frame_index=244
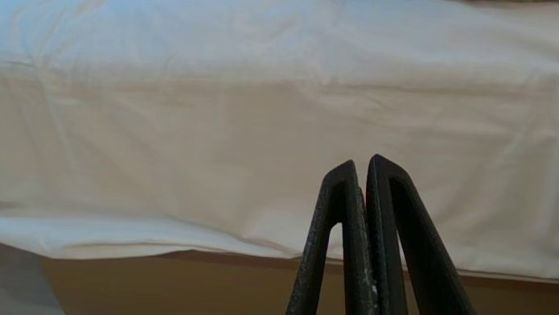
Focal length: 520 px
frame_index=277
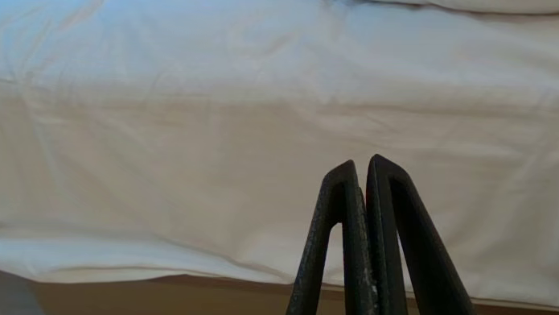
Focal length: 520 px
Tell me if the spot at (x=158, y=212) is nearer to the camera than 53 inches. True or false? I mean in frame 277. true
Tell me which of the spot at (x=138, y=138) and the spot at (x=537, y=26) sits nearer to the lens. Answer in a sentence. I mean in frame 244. Of the spot at (x=138, y=138) and the spot at (x=537, y=26), the lower depth value goes to the spot at (x=537, y=26).
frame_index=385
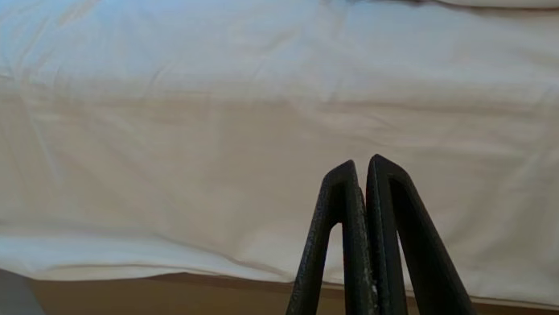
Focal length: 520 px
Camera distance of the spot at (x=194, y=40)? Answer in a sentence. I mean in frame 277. The estimated depth of the spot at (x=194, y=40) from the camera is 22.0 inches.
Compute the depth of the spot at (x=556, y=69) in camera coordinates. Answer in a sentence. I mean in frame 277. The camera sees the spot at (x=556, y=69) at a depth of 17.8 inches.
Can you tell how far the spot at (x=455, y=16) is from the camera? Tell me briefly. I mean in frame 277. The spot at (x=455, y=16) sits 20.1 inches from the camera.
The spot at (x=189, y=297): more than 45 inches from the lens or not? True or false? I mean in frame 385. false
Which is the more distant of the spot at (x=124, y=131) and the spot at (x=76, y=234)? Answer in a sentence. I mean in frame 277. Of the spot at (x=124, y=131) and the spot at (x=76, y=234), the one with the larger depth is the spot at (x=76, y=234).
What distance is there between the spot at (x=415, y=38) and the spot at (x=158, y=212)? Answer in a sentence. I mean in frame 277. The vector from the spot at (x=415, y=38) to the spot at (x=158, y=212) has a length of 13.1 inches.
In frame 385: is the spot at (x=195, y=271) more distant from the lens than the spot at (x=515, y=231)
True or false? true
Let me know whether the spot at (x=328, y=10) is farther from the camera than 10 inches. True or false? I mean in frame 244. true
